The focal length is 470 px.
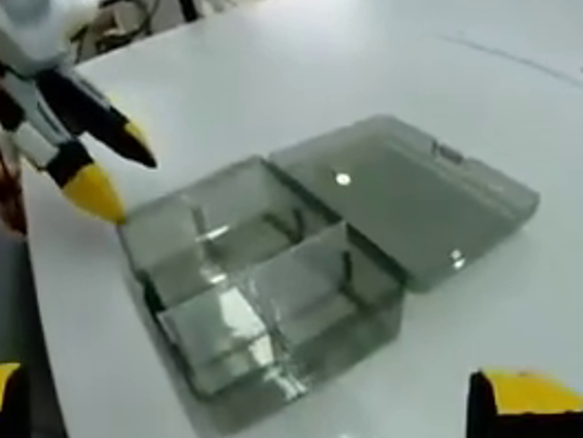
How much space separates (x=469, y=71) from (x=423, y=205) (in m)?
0.280

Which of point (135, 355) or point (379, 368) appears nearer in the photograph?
point (379, 368)

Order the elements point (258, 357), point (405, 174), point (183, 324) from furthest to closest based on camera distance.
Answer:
point (405, 174) → point (258, 357) → point (183, 324)

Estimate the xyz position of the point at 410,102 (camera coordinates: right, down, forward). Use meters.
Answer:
(0.123, -0.117, 0.457)

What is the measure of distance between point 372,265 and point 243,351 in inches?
3.40

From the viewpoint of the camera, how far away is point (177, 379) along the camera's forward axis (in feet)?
0.813

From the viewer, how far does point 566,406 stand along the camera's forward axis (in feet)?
0.366

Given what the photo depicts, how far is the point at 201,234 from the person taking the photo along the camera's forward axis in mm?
332

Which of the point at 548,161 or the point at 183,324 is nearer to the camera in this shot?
the point at 183,324

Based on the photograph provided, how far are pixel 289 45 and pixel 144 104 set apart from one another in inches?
9.09

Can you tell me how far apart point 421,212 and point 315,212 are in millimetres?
67

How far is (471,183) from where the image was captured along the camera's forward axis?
0.301m

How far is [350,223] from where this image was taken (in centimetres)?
28.5

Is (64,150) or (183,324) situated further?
(64,150)

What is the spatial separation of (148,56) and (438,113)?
0.521 m

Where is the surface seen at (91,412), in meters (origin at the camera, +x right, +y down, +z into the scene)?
(-0.110, 0.114, 0.232)

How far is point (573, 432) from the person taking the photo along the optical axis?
101mm

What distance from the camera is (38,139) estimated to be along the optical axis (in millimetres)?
274

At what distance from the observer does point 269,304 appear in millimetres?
259

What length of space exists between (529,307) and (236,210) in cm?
21.0

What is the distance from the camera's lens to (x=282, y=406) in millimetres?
226

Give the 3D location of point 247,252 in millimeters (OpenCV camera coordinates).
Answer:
(-30, 23, 320)

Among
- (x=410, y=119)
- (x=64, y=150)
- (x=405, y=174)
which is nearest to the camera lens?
(x=64, y=150)
